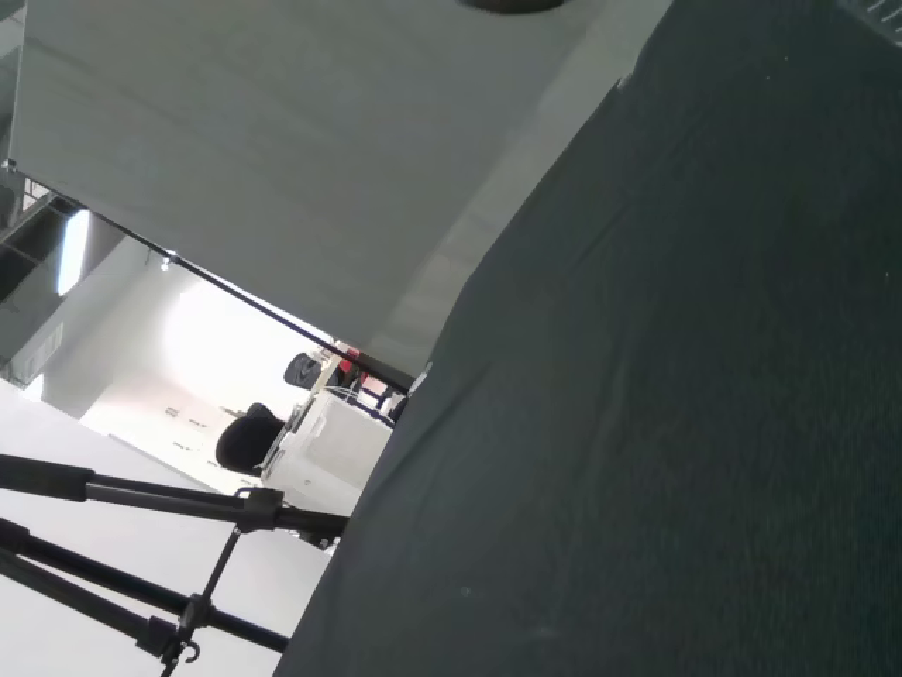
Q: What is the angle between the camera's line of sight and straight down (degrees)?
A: 83°
